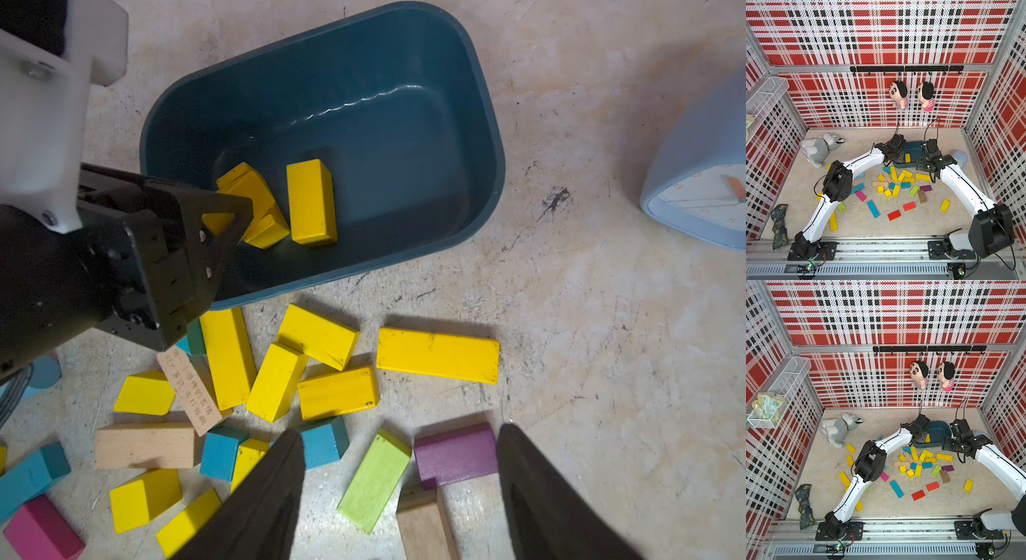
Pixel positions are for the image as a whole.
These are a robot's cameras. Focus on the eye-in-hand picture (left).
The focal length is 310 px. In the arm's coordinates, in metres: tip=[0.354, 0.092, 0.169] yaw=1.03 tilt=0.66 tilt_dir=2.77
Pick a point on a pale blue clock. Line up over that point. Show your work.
Pale blue clock: at (745, 160)
Spot straight below the gripper: (423, 384)
Offset right in the image ≈ 0.172 m
Offset up in the image ≈ 0.120 m
Image right, in the arm's axes = (cos(yaw), sin(yaw)) = (cos(1.03), sin(1.03)) = (0.515, 0.857)
Image up, in the arm's axes = (-sin(yaw), cos(yaw)) = (-0.857, 0.515)
Move = offset right · image right + offset up · image up = 0.172 · (0.515, 0.857) + 0.120 · (-0.857, 0.515) = (-0.014, 0.209) m
Goal = tip + move = (0.354, 0.092) + (-0.014, 0.209) = (0.340, 0.301) m
Length of the move = √((-0.014)² + 0.209²) = 0.209 m
Lined up already (within 0.02 m)? 0.209 ≥ 0.02, so no
